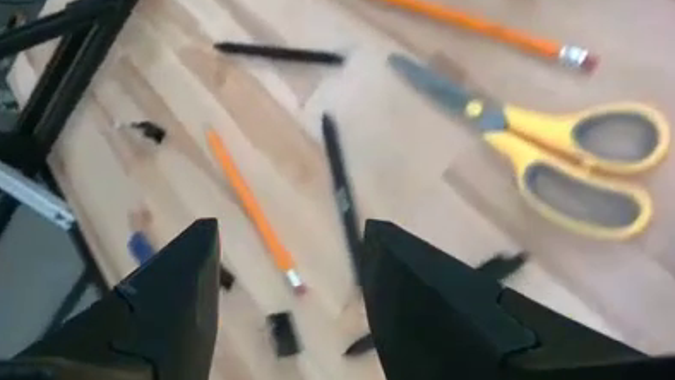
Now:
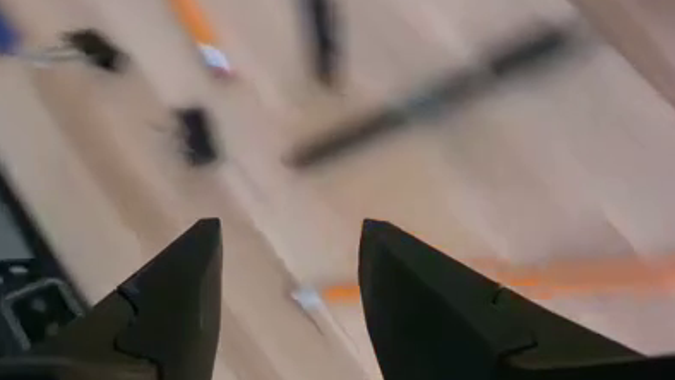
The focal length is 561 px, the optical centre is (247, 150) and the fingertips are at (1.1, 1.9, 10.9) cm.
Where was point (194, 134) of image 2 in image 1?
[280, 330]
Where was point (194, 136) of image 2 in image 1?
[280, 331]
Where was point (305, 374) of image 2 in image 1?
out of view
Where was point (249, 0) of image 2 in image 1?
[314, 240]
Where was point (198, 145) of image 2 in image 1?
[283, 340]
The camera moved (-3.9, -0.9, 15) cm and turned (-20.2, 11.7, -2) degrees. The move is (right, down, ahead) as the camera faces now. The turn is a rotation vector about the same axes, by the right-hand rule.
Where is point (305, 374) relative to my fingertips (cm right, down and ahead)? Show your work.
In image 1: out of view, so can't triangulate
Depth by eye ≈ 29.5 cm
Right of the camera = (x - centre x) × depth / focal length = (305 - 247) × 29.5 / 561 = 3.0 cm
Down from the camera = (y - centre y) × depth / focal length = (374 - 150) × 29.5 / 561 = 11.8 cm
From the fingertips = (right, down, depth) - fingertips = (3.0, 11.8, 29.5) - (1.1, 1.9, 10.9) = (1.9, 9.9, 18.6) cm
Between the fingers? no
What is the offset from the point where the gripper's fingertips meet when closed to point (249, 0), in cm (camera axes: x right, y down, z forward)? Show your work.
In image 1: (314, 240)
Lens distortion: small
With the camera's turn undone = (314, 240) rotated by (20.2, -11.7, 2) degrees = (198, 40)
Disparity in x = 198 - 249 = -51 px
Pixels from centre = 198 - 247 = -49 px
Depth = (focal length × move right - pixels from centre × move ahead) / disparity = (561 × (-3.9) - (-49) × 15) / (-51) = (-2187.9 - (-735)) / (-51) = -1452.9 / (-51) = 28.5 cm
Right of the camera = (x - centre x) × depth / focal length = (249 - 247) × 28.5 / 561 = 0.1 cm
Down from the camera = (y - centre y) × depth / focal length = (0 - 150) × 28.5 / 561 = -7.6 cm
From the fingertips = (right, down, depth) - fingertips = (0.1, -7.6, 28.5) - (1.1, 1.9, 10.9) = (-1.0, -9.5, 17.6) cm
Between the fingers? no
